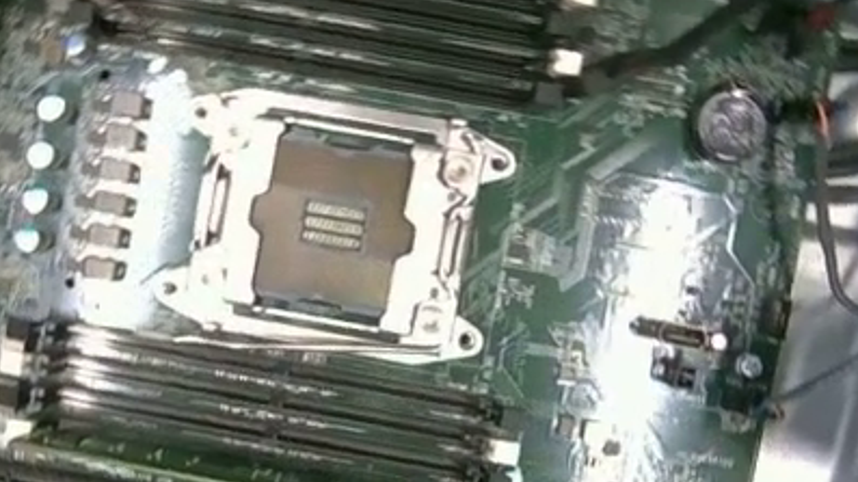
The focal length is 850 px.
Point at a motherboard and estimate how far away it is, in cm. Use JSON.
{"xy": [238, 234], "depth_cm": 26.3}
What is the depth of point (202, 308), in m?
0.267
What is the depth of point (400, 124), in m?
0.263
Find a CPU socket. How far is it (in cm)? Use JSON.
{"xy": [333, 206], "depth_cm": 26.4}
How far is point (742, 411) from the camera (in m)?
0.262
